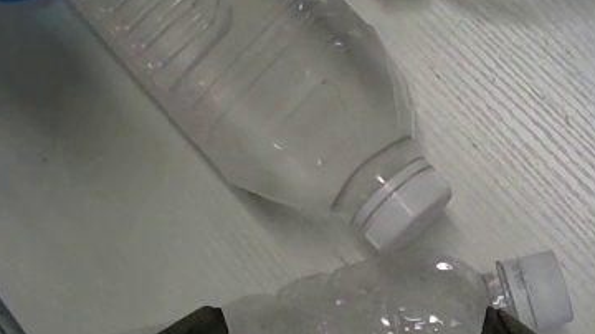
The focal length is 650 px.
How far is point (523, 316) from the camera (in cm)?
24.8
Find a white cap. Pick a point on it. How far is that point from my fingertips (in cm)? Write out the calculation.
Where the fingertips would meet: at (353, 325), depth ≈ 14.9 cm
White cap: at (410, 200), depth ≈ 24.5 cm
Ahead = object depth - fingertip depth = 24.5 - 14.9 = 9.6 cm
Right of the fingertips ≈ 1.8 cm
Down from the fingertips ≈ -3.6 cm
Distance = √(ahead² + right² + down²) = √(9.6² + 1.8² + (-3.6)²) = 10.4 cm
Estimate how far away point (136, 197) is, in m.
0.329
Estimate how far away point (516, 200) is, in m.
0.292
